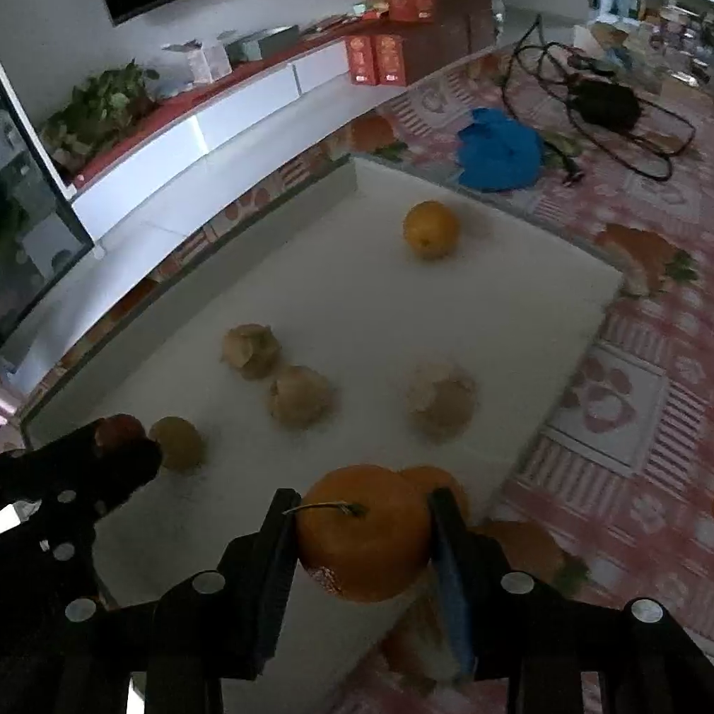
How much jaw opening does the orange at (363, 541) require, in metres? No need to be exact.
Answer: roughly 0.03m
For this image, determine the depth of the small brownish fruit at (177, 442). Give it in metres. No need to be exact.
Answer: roughly 0.19m
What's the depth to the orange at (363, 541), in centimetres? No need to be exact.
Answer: roughly 9cm
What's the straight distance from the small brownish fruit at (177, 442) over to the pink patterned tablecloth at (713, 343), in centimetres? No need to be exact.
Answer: roughly 30cm
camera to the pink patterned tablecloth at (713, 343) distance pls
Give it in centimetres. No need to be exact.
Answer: roughly 20cm
